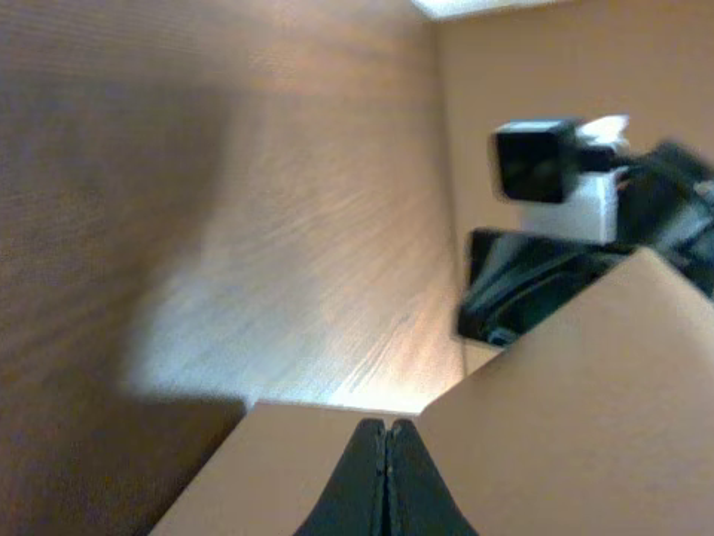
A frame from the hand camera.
Q: What is the distance between the camera and pixel (345,462)? Roughly is fine.
A: Looks like 7 centimetres.
Q: What is the depth value of pixel (377,320)? Roughly is fine.
A: Close to 49 centimetres.
Q: From where this photo was taken, how far away is pixel (97,423)? Roughly is fine.
A: That's 19 centimetres.
Q: Report the depth value at pixel (375,346). Roughly is fine.
A: Looks like 49 centimetres.
